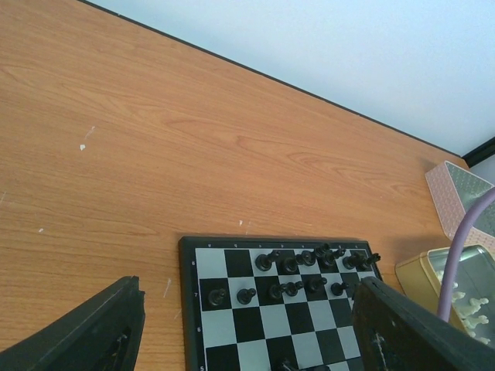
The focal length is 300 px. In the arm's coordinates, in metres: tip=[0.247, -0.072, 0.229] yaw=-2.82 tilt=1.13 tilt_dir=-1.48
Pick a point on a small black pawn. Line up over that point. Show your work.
Small black pawn: pixel (264, 260)
Where the gripper would land: (135, 368)
Gap right in the picture: about 0.114 m
Gap up in the picture: about 0.109 m
Picture right, in the arm's axes = (cos(yaw), sin(yaw)) = (cos(-2.82), sin(-2.82)) = (-0.949, -0.316)
Picture up, in the arm's axes = (-sin(yaw), cos(yaw)) = (0.316, -0.949)
Move = gap right * picture right + gap up * picture up = 0.114 * (-0.949, -0.316) + 0.109 * (0.316, -0.949) = (-0.074, -0.139) m
New position = tip + move = (0.247, -0.072) + (-0.074, -0.139) = (0.173, -0.211) m
Length of the move = sqrt((-0.074)^2 + (-0.139)^2) = 0.157 m
Lined up before moving (within 0.02 m)? 0.157 >= 0.02, so no
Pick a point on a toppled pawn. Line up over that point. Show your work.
Toppled pawn: pixel (315, 284)
Where the gripper would land: (135, 368)
Gap right in the picture: about 0.184 m
Gap up in the picture: about 0.095 m
Picture right, in the arm's axes = (cos(yaw), sin(yaw)) = (cos(-2.82), sin(-2.82)) = (-0.949, -0.316)
Picture up, in the arm's axes = (-sin(yaw), cos(yaw)) = (0.316, -0.949)
Move = gap right * picture right + gap up * picture up = 0.184 * (-0.949, -0.316) + 0.095 * (0.316, -0.949) = (-0.145, -0.148) m
New position = tip + move = (0.247, -0.072) + (-0.145, -0.148) = (0.102, -0.220) m
Length of the move = sqrt((-0.145)^2 + (-0.148)^2) = 0.207 m
Lined up before moving (within 0.02 m)? 0.207 >= 0.02, so no
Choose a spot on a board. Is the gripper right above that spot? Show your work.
Board: pixel (303, 328)
Where the gripper would land: (135, 368)
Gap right in the picture: about 0.164 m
Gap up in the picture: about 0.043 m
Picture right, in the arm's axes = (cos(yaw), sin(yaw)) = (cos(-2.82), sin(-2.82)) = (-0.949, -0.316)
Picture up, in the arm's axes = (-sin(yaw), cos(yaw)) = (0.316, -0.949)
Move = gap right * picture right + gap up * picture up = 0.164 * (-0.949, -0.316) + 0.043 * (0.316, -0.949) = (-0.142, -0.093) m
New position = tip + move = (0.247, -0.072) + (-0.142, -0.093) = (0.105, -0.165) m
Length of the move = sqrt((-0.142)^2 + (-0.093)^2) = 0.170 m
Lined up (within 0.02 m)? 0.170 >= 0.02, so no
